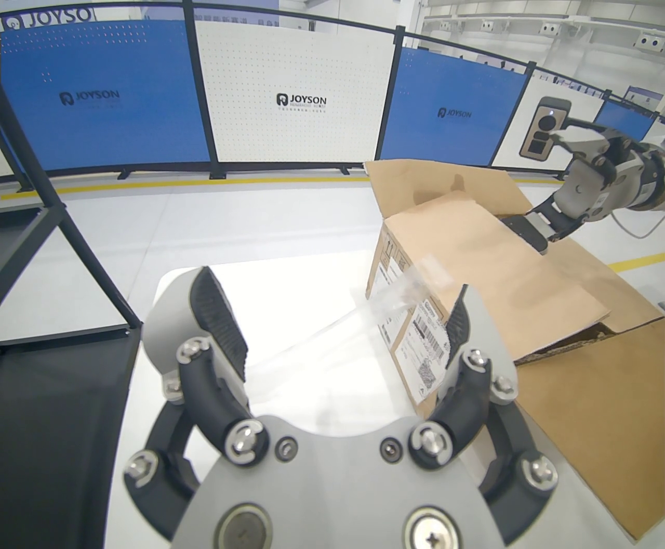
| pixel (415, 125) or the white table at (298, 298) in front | white table at (298, 298) |
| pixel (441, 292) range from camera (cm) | 25 |
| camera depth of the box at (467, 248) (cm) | 29 |
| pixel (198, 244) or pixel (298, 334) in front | pixel (298, 334) |
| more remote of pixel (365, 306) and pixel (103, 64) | pixel (103, 64) |
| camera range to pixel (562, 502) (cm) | 26 |
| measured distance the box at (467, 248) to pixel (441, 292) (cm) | 7 |
